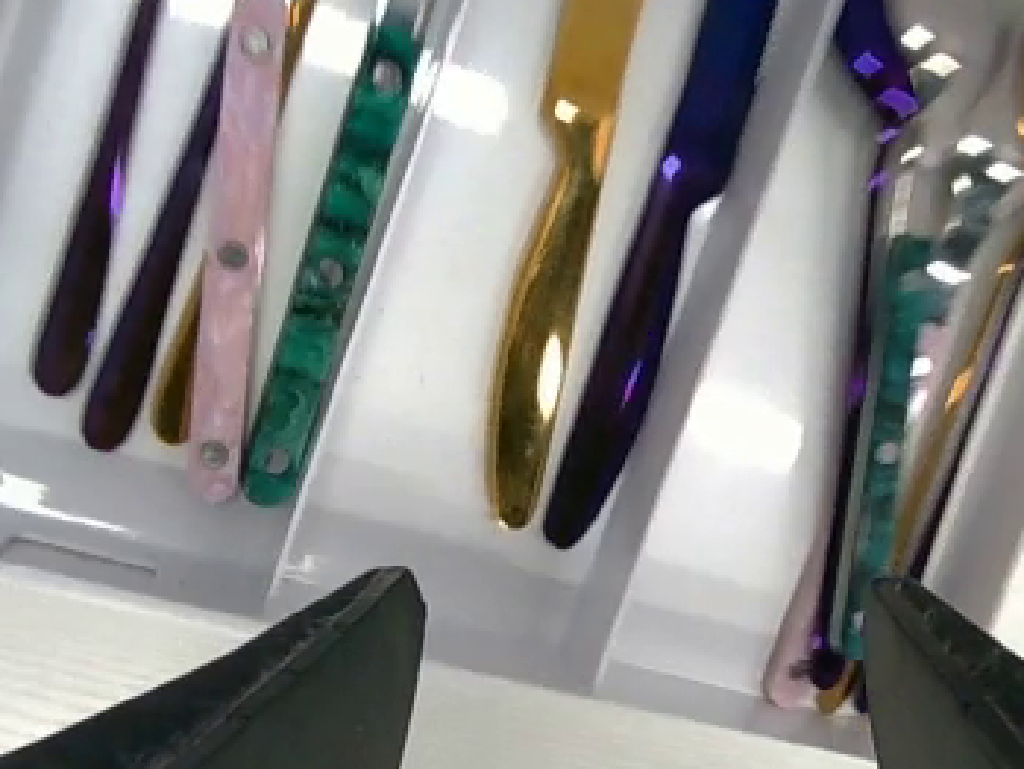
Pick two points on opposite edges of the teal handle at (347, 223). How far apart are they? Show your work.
Physical span ≈ 11.4 cm
Endpoints: (263, 502), (407, 30)
Apparent span = √((407 - 263)² + (502 - 30)²) = 493 px
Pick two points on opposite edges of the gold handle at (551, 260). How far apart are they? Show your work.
Physical span ≈ 10.3 cm
Endpoints: (501, 522), (580, 116)
Apparent span = √((580 - 501)² + (522 - 116)²) = 414 px
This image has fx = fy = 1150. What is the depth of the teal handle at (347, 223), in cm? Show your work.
Depth = focal length · physical span / apparent span = 1150 · 11.4 / 493 = 26.6 cm
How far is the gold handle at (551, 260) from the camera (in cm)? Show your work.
Depth = focal length · physical span / apparent span = 1150 · 10.3 / 414 = 28.6 cm
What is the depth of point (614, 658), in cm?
31.6
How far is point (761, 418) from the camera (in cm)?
31.5
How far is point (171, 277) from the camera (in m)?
0.257
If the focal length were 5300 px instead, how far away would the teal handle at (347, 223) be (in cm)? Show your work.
Depth = focal length · physical span / apparent span = 5300 · 11.4 / 493 = 122.6 cm
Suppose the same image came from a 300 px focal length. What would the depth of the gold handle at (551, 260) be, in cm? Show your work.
Depth = focal length · physical span / apparent span = 300 · 10.3 / 414 = 7.5 cm
